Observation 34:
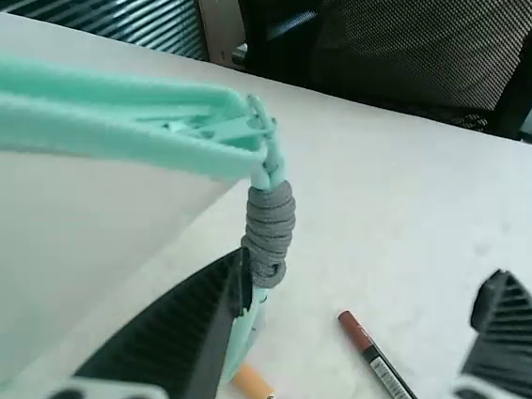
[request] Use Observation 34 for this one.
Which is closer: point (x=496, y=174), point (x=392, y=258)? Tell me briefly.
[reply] Point (x=392, y=258) is the nearer one.
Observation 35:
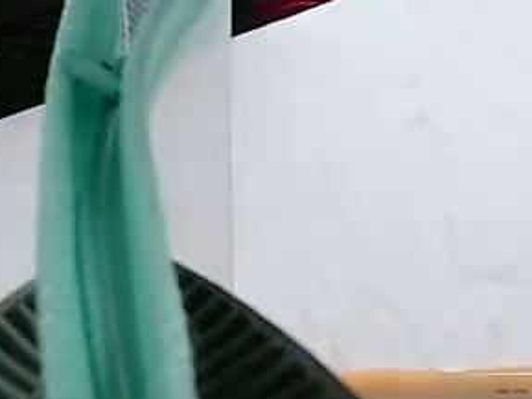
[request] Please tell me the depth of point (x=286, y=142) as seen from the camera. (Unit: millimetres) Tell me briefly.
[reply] Maybe 422 mm.
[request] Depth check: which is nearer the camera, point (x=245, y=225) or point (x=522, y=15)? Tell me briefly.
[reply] Point (x=245, y=225) is closer to the camera.
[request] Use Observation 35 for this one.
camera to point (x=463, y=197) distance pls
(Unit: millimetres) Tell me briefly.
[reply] About 375 mm.
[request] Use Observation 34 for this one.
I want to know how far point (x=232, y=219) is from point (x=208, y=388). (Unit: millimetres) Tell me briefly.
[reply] About 220 mm.
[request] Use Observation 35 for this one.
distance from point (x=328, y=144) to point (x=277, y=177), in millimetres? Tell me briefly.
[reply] Around 35 mm, point to point.
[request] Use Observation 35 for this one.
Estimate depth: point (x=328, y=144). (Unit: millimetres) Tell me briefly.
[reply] I'd say 417 mm.
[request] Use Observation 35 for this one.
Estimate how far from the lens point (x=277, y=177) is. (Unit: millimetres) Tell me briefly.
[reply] 400 mm.
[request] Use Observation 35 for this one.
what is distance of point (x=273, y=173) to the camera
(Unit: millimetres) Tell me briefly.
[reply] Depth: 403 mm.
